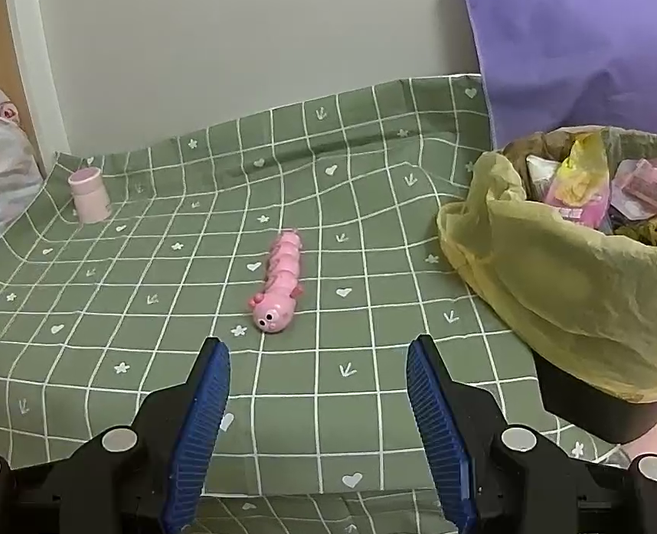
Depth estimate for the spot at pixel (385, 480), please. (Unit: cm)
~33.5 cm.

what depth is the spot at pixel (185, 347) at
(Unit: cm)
~40.1 cm.

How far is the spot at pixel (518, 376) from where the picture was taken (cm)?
~35.0 cm.

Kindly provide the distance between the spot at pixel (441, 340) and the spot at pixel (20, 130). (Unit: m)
~0.588 m.

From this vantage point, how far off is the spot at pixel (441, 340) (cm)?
~38.6 cm.

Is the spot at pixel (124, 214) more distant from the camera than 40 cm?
Yes.

